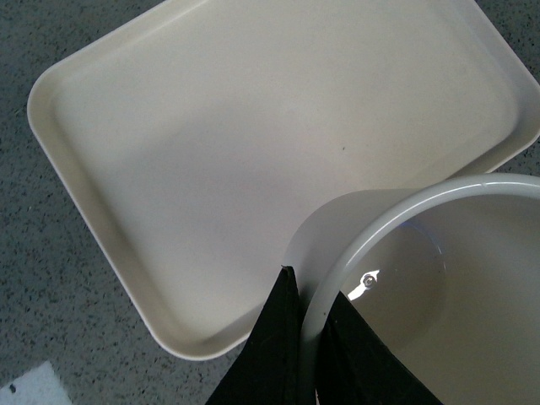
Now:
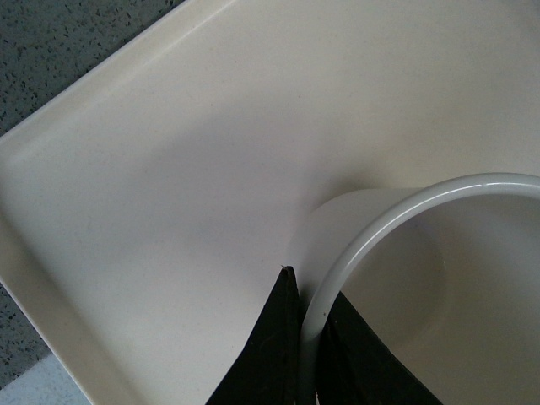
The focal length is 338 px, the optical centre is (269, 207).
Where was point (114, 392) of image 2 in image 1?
[122, 250]
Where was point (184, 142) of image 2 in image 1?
[192, 76]
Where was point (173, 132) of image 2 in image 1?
[185, 69]
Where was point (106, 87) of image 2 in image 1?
[140, 36]
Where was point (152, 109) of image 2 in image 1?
[171, 52]
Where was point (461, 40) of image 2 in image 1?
[393, 21]
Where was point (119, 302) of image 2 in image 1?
[133, 184]
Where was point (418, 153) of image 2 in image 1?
[360, 94]
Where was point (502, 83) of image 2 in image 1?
[421, 51]
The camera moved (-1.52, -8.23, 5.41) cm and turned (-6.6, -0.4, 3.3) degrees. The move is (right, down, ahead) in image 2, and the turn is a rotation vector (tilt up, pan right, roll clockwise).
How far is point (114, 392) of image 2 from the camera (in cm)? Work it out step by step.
Match in image 1: (122, 250)
Lens distortion: small
Without the rotation = (122, 250) rotated by (6.6, 0.4, -3.3) degrees = (128, 219)
Shift in y = 219 - 392 = -173 px
Pixels from centre = 219 - 207 = 12 px
Depth = (focal length · move down - pixels from centre · move ahead) / shift = (338 · (-8.23) - 12 · 5.41) / (-173) = (-2781.74 - 64.92) / (-173) = -2846.66 / (-173) = 16.5 cm
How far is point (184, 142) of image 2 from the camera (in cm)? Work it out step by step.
Match in image 1: (192, 76)
Lens distortion: small
Without the rotation = (192, 76) rotated by (6.6, 0.4, -3.3) degrees = (182, 34)
Shift in y = 34 - 142 = -108 px
Pixels from centre = 34 - 207 = -173 px
Depth = (focal length · move down - pixels from centre · move ahead) / shift = (338 · (-8.23) - (-173) · 5.41) / (-108) = (-2781.74 - (-935.93)) / (-108) = -1845.81 / (-108) = 17.1 cm
